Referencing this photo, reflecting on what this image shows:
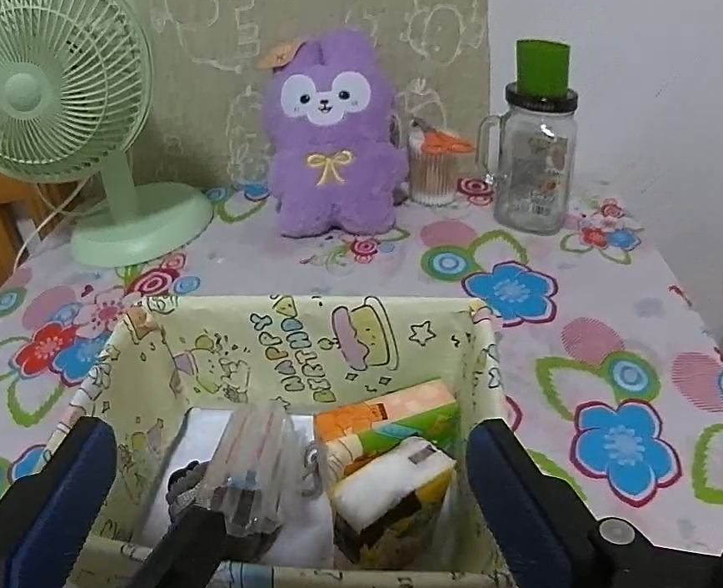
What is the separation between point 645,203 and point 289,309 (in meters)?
0.579

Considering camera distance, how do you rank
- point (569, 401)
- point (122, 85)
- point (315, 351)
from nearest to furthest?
point (315, 351)
point (569, 401)
point (122, 85)

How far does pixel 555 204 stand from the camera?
0.473 metres

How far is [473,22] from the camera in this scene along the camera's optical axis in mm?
511

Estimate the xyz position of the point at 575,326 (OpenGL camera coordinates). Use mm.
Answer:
(173, -26, -386)

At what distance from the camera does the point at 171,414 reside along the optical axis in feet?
0.959

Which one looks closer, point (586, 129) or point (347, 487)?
point (347, 487)

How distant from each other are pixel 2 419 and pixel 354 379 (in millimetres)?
279

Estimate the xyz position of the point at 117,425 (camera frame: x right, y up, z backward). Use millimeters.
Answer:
(-123, -68, -235)

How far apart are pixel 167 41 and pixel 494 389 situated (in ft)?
1.781

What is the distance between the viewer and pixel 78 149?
388mm

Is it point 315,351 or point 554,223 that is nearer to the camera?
point 315,351

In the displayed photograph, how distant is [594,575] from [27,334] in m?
0.484

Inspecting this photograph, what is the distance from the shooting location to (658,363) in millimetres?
347

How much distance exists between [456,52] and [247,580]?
1.811 feet

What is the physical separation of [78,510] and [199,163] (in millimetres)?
599

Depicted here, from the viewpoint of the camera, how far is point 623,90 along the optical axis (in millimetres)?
541

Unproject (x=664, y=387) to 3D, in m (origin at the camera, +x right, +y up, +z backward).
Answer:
(0.225, -0.067, -0.326)

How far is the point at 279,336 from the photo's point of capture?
10.86 inches

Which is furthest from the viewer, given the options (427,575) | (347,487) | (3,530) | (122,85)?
(122,85)

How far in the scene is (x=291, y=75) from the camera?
494 mm

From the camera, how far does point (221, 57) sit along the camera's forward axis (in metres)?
0.540
